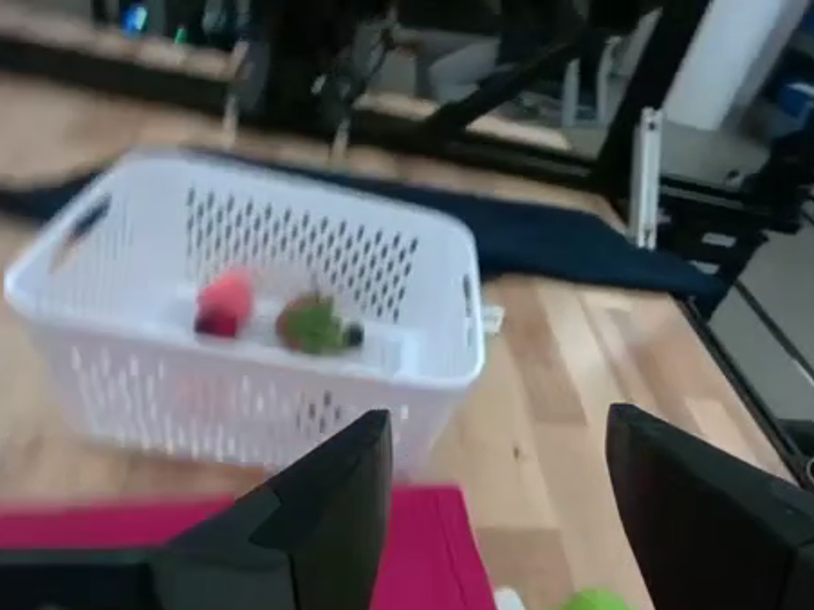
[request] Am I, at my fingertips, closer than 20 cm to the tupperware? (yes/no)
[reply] no
